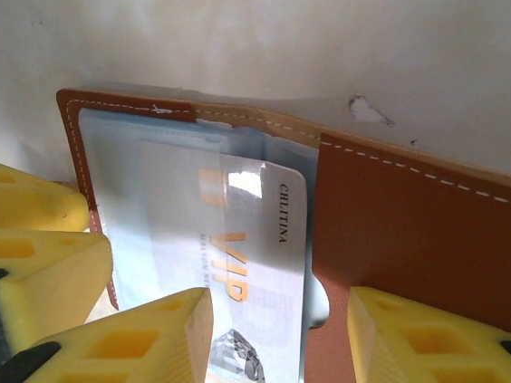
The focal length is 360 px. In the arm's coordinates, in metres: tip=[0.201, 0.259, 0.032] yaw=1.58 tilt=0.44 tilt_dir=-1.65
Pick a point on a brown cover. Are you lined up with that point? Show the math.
Brown cover: at (464, 240)
Where the gripper would land: (295, 279)
Offset right in the image ≈ 0.038 m
Offset up in the image ≈ 0.027 m
Image right, in the arm's axes = (cos(yaw), sin(yaw)) = (cos(1.58), sin(1.58)) = (-0.009, 1.000)
Image up, in the arm's axes = (-sin(yaw), cos(yaw)) = (-1.000, -0.009)
Move = offset right * image right + offset up * image up = 0.038 * (-0.009, 1.000) + 0.027 * (-1.000, -0.009) = (-0.027, 0.038) m
Target = tip + move = (0.201, 0.259) + (-0.027, 0.038) = (0.174, 0.297) m
Length of the move = sqrt((-0.027)^2 + 0.038^2) = 0.047 m
Lined up (within 0.02 m)? 0.047 >= 0.02, so no
